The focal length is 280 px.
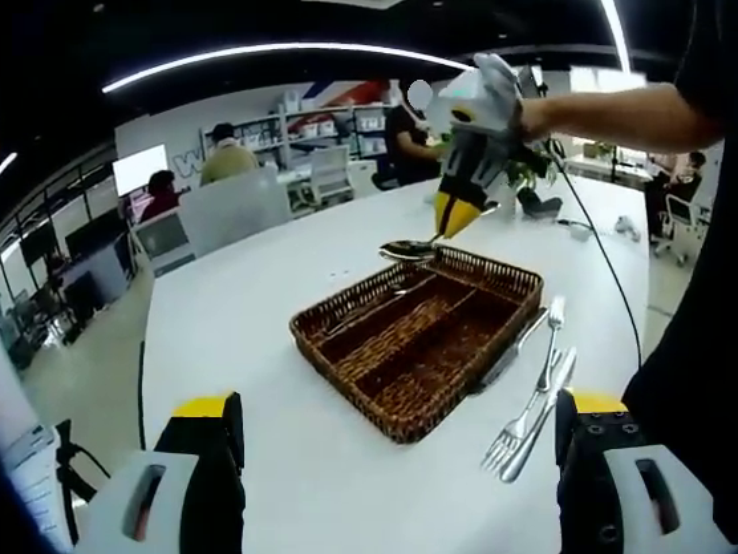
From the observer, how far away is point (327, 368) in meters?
0.334

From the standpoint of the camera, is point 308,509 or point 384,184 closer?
point 308,509

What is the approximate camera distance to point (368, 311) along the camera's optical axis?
1.533ft

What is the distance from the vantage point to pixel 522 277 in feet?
1.446

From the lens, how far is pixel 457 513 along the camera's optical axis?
18.1 centimetres

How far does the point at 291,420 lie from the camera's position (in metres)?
0.304

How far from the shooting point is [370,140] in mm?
4706

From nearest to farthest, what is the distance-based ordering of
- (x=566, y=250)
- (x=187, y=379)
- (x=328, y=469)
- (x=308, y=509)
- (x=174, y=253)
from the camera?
(x=308, y=509) < (x=328, y=469) < (x=187, y=379) < (x=566, y=250) < (x=174, y=253)

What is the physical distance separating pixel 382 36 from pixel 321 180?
117.73 inches

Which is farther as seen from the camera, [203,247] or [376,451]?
[203,247]

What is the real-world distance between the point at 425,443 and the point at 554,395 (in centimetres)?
17.1

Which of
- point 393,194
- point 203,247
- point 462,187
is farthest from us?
point 393,194

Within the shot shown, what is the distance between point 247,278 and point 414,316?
47.0 cm

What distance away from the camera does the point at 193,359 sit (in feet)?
1.382

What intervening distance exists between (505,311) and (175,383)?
0.551 metres

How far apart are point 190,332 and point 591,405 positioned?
0.633 metres

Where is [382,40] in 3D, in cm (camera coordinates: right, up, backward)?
(14.6, 394.1, -344.0)

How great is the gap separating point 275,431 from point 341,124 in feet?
17.060

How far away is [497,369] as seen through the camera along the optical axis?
0.328m

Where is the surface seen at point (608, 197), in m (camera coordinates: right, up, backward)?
(1.214, 0.412, -0.997)

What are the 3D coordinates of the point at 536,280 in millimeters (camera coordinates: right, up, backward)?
(285, -7, -417)

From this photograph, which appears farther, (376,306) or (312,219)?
(312,219)

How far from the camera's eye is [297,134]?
14.251ft
